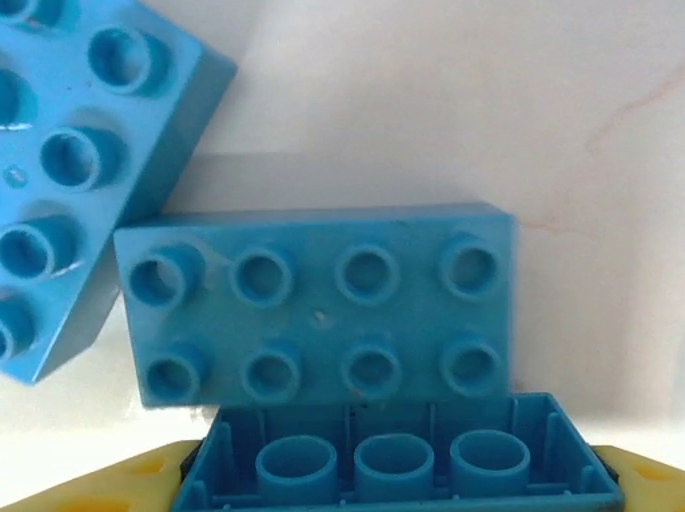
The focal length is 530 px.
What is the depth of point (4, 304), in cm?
8.2
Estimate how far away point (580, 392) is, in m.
0.11
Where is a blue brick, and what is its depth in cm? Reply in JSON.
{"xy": [393, 484], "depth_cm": 7.5}
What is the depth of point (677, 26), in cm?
9.3
